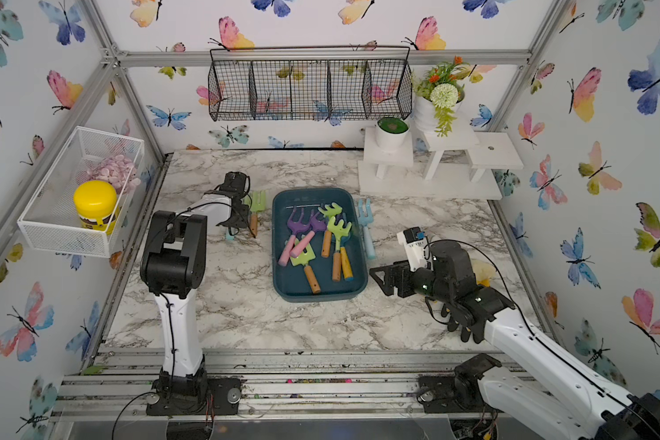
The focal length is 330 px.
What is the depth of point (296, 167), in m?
1.209
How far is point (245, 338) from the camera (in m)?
0.837
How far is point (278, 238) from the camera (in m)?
1.005
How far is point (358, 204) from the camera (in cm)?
109.2
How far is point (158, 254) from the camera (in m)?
0.561
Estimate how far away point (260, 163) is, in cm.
122.1
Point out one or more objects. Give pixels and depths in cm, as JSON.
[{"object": "teal plastic storage box", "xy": [292, 283], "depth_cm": 91.6}, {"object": "purple fork pink handle", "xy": [295, 227], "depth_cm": 103.4}, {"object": "small white pot", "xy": [391, 132], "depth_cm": 97.4}, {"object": "white tiered plant stand", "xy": [433, 166], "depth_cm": 109.3}, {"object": "teal rake yellow handle", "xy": [347, 271], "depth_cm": 92.8}, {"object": "purple rake pink handle", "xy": [317, 223], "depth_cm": 103.9}]
